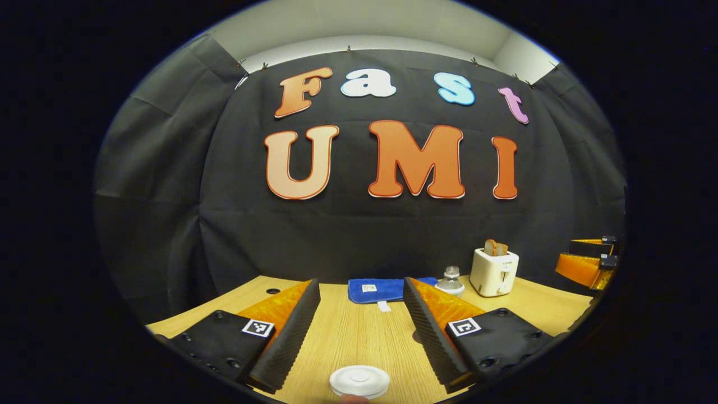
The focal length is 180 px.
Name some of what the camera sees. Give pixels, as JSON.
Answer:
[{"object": "white teacup lid", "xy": [359, 381]}]

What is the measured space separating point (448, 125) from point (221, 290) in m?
1.306

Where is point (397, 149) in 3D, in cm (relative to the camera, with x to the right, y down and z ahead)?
(13.7, -22.5, 60.4)

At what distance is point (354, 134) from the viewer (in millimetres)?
623

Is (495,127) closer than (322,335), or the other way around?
(322,335)

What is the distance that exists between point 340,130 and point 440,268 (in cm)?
71.0

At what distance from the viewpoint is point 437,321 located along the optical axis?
2.83 inches

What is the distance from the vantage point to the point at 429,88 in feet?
2.043

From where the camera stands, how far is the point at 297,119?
2.040 ft

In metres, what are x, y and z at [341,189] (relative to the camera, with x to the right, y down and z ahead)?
(-0.065, -0.063, 0.631)

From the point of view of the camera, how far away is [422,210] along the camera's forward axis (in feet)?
1.980

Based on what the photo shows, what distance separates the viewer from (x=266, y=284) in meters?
0.576

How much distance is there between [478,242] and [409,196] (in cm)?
34.0

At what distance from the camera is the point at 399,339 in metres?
0.294

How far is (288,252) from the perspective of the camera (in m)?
0.647

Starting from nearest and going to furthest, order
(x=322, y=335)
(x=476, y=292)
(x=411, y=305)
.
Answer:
(x=411, y=305)
(x=322, y=335)
(x=476, y=292)

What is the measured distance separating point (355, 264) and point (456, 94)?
38.51 inches

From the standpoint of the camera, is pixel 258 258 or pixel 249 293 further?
pixel 258 258
